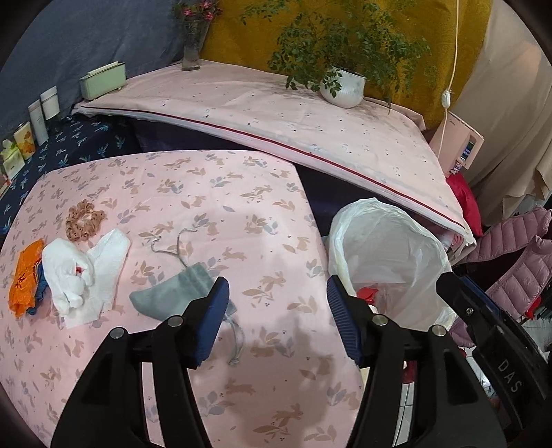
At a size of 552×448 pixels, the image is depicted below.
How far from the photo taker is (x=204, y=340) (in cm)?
7.2

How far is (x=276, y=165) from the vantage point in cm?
39.5

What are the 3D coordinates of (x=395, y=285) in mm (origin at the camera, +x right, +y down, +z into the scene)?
(262, 137, 404)

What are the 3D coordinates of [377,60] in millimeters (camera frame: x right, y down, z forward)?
(302, -491, 442)

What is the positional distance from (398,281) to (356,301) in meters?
0.388

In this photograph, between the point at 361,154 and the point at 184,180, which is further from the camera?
the point at 361,154

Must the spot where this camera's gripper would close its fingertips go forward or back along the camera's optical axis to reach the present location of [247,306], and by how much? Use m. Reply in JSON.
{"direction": "forward", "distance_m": 0.086}

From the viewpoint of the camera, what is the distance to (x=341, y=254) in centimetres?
25.6

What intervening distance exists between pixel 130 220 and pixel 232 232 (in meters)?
0.156

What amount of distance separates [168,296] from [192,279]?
1.30 inches

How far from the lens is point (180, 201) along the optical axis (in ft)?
0.966

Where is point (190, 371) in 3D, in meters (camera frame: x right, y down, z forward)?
(-0.084, 0.145, 0.159)

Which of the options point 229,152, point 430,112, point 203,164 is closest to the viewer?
point 203,164

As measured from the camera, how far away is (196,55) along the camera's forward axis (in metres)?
0.751

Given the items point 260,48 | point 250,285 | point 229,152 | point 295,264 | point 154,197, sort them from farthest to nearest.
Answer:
point 260,48 > point 229,152 > point 154,197 > point 295,264 > point 250,285

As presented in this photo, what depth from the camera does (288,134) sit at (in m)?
0.399

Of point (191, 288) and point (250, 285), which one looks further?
point (250, 285)

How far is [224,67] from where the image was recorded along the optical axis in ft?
2.746

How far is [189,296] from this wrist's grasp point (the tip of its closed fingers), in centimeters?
12.2

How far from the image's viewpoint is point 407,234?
354mm

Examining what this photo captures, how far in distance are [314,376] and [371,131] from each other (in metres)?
0.623

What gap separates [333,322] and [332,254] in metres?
0.085

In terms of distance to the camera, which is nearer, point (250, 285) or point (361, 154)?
point (250, 285)

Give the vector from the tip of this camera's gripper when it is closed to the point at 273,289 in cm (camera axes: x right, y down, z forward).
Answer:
(-0.4, 4.0, 10.4)

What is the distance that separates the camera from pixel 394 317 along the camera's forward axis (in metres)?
0.357

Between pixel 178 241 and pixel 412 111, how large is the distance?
1022 mm

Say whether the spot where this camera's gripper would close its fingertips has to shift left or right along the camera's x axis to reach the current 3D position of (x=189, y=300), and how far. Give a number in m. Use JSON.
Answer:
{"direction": "left", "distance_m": 0.091}
